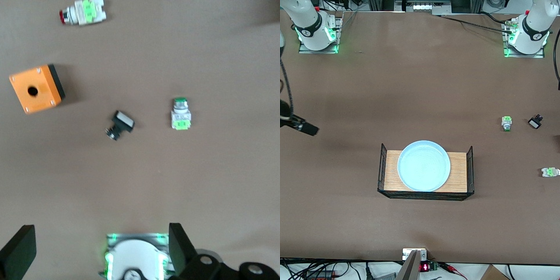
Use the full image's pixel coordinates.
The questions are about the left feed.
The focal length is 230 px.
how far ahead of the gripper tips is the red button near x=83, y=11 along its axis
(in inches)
10.3 inches
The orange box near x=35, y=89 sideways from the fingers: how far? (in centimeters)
left by 15.3 centimeters
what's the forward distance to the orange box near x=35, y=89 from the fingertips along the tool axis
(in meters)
0.295 meters
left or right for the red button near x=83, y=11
left
